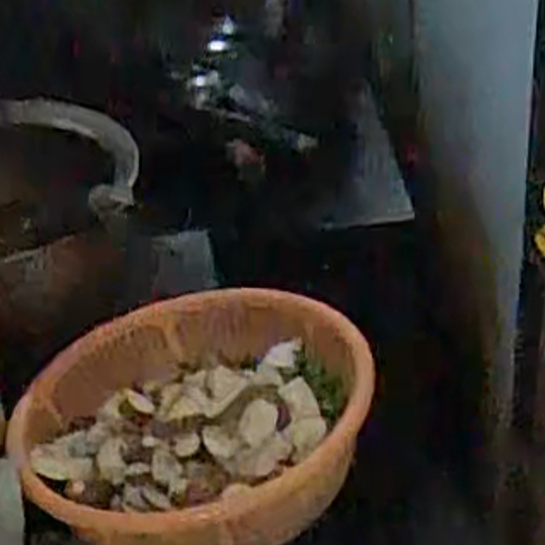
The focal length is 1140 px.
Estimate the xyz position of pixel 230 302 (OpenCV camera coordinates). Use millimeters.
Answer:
(-31, 23, 848)

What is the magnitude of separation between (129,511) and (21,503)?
7.4 centimetres

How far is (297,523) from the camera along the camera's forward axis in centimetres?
69.9

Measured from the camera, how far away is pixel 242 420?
2.344 ft

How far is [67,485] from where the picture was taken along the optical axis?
0.72m

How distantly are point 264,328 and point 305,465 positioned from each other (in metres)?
0.18

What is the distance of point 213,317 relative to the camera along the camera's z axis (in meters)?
0.85

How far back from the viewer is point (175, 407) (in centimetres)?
73.0

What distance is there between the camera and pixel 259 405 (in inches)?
28.43

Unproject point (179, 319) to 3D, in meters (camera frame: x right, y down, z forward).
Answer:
(-0.070, 0.036, 0.855)

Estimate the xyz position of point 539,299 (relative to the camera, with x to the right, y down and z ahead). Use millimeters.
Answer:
(291, 32, 1274)

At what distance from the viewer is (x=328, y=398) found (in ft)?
2.55

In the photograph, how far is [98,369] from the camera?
865mm

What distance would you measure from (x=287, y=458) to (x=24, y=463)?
0.17 meters

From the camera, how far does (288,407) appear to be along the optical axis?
738 millimetres
